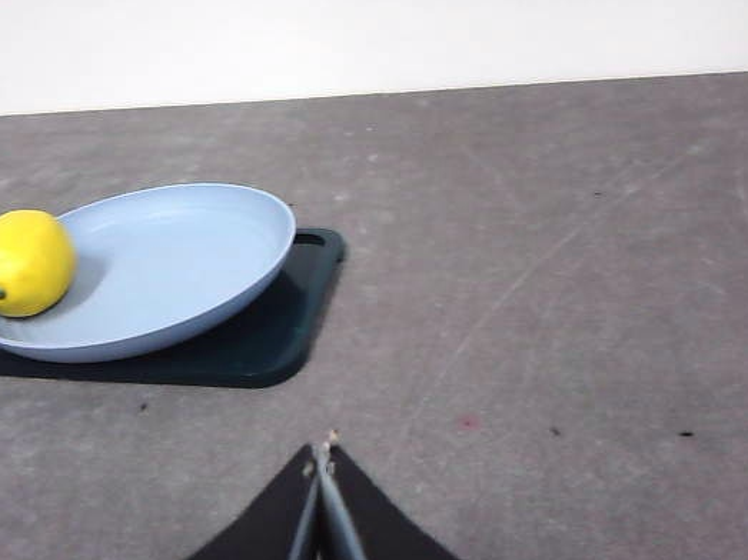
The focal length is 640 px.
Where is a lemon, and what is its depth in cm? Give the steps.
Location: (20, 259)
Endpoints: (20, 210), (20, 316)
Span in the image = 316 - 210 = 106 px
Actual span ≈ 6.4 cm
Depth = focal length × actual span / span in the image = 640 × 6.4 / 106 = 38.6 cm
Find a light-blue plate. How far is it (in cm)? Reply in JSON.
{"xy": [173, 259], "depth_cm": 42.7}
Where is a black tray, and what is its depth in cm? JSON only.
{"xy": [262, 345], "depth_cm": 34.7}
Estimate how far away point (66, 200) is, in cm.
56.5
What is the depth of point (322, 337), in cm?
35.8
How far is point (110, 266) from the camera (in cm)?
43.1
